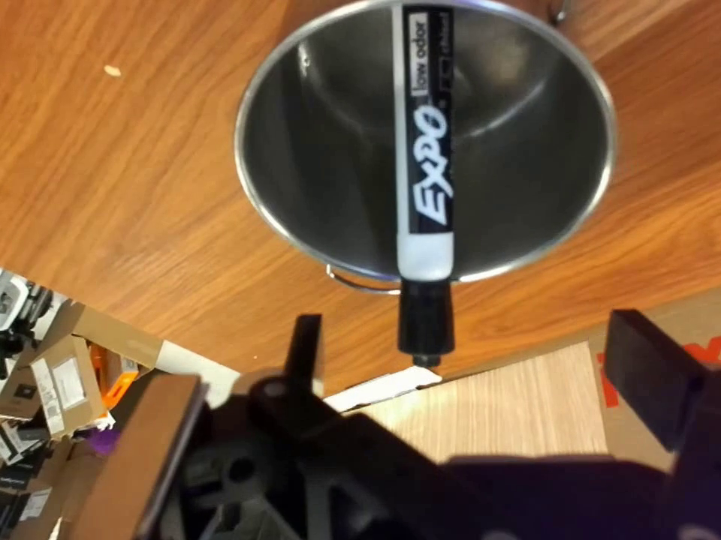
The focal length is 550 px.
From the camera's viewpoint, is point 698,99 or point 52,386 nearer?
point 698,99

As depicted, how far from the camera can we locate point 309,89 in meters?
0.195

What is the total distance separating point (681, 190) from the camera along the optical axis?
0.223 metres

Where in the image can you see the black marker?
(427, 172)

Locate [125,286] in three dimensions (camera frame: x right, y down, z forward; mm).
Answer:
(-144, 10, 343)

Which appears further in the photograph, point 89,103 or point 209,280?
point 209,280

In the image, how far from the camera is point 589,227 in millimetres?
248

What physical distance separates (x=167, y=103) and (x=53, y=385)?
153.7 centimetres

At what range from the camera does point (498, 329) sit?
0.326m

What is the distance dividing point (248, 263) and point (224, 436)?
0.687 ft

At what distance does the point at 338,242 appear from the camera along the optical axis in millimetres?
185

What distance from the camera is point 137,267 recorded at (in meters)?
0.324

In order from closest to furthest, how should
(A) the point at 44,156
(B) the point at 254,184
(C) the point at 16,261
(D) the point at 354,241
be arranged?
1. (B) the point at 254,184
2. (D) the point at 354,241
3. (A) the point at 44,156
4. (C) the point at 16,261

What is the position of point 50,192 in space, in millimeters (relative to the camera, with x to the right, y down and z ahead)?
(-155, -39, 280)

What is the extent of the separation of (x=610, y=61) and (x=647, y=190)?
6.5 cm

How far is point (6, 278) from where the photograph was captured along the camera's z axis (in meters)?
1.285

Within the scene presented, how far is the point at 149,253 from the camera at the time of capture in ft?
1.021

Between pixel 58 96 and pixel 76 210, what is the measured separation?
0.075 metres
